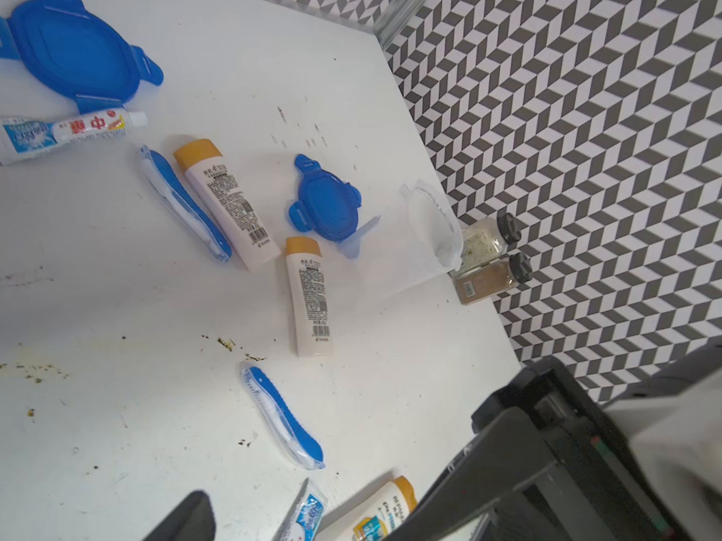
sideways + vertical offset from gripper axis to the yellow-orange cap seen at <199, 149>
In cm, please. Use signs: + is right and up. [-12.7, 5.0]
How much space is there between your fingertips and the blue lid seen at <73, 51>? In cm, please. 37.9
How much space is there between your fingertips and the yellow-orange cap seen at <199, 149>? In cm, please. 32.3
